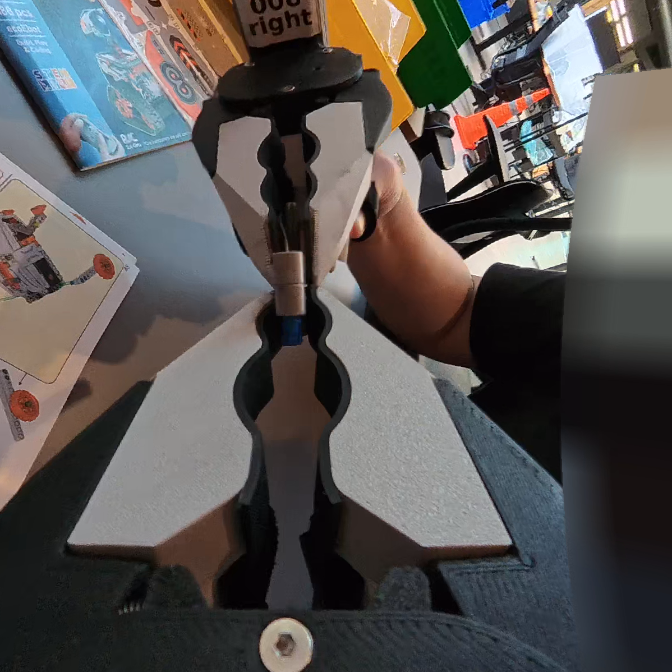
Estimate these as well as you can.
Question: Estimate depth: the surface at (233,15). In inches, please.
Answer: 16.9 in

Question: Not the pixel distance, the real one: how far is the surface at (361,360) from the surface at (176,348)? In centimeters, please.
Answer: 21.4 cm

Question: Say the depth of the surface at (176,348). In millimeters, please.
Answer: 285 mm

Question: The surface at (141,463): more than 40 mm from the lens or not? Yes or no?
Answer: yes

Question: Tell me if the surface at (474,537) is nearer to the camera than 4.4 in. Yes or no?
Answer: yes

